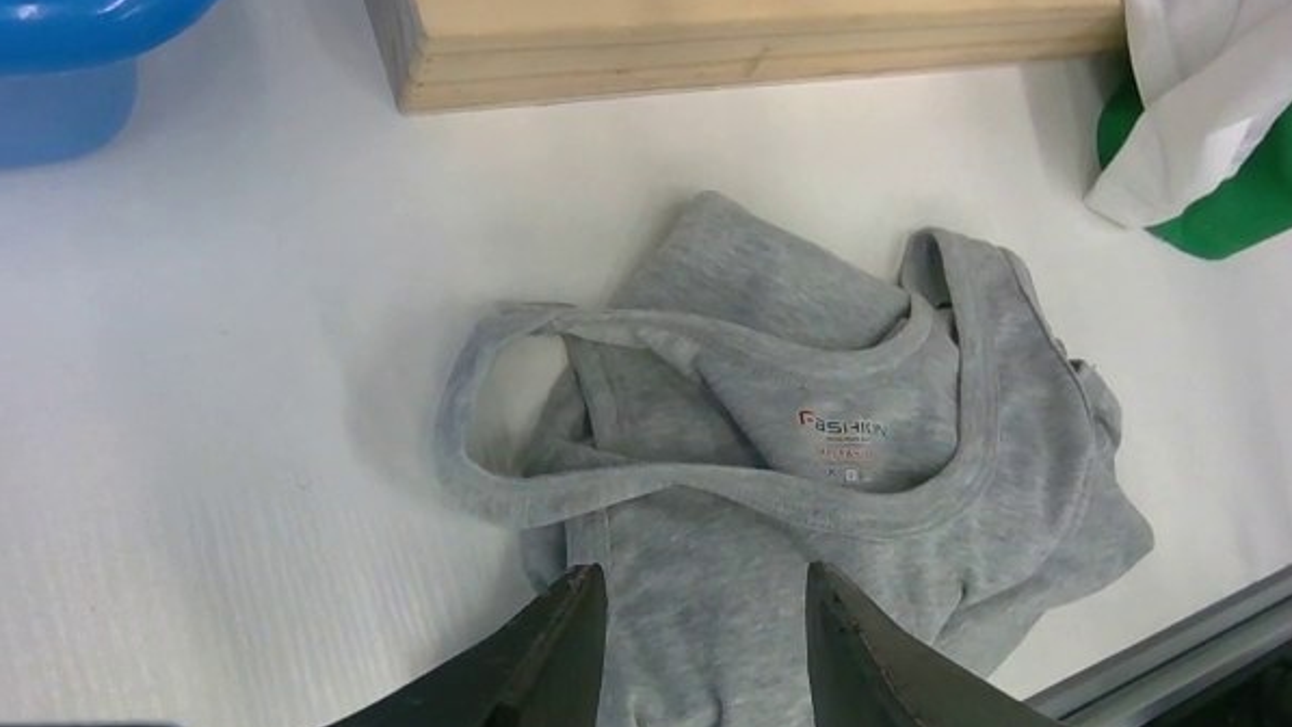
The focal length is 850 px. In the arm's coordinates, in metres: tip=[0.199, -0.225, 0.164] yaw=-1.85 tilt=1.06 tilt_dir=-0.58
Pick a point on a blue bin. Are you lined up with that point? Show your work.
Blue bin: pixel (76, 20)
Spot straight below the gripper: (499, 581)
Gap right in the picture ≈ -0.101 m
Gap up in the picture ≈ 0.092 m
Picture right, in the arm's axes = (cos(yaw), sin(yaw)) = (cos(-1.85), sin(-1.85)) = (-0.276, -0.961)
Picture up, in the arm's axes = (-sin(yaw), cos(yaw)) = (0.961, -0.276)
Move = gap right × picture right + gap up × picture up = -0.101 × (-0.276, -0.961) + 0.092 × (0.961, -0.276) = (0.116, 0.072) m
Goal = tip + move = (0.199, -0.225) + (0.116, 0.072) = (0.315, -0.153) m
Length of the move = √(0.116² + 0.072²) = 0.137 m
Lined up (within 0.02 m)? 0.137 ≥ 0.02, so no
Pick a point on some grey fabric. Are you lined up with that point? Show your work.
Grey fabric: pixel (769, 410)
Spot straight below the gripper: (499, 581)
Gap right in the picture ≈ 0.076 m
Gap up in the picture ≈ 0.056 m
Picture right, in the arm's axes = (cos(yaw), sin(yaw)) = (cos(-1.85), sin(-1.85)) = (-0.276, -0.961)
Picture up, in the arm's axes = (-sin(yaw), cos(yaw)) = (0.961, -0.276)
Move = gap right × picture right + gap up × picture up = 0.076 × (-0.276, -0.961) + 0.056 × (0.961, -0.276) = (0.033, -0.088) m
Goal = tip + move = (0.199, -0.225) + (0.033, -0.088) = (0.232, -0.313) m
Length of the move = √(0.033² + (-0.088)²) = 0.094 m
Lined up (within 0.02 m)? 0.094 ≥ 0.02, so no
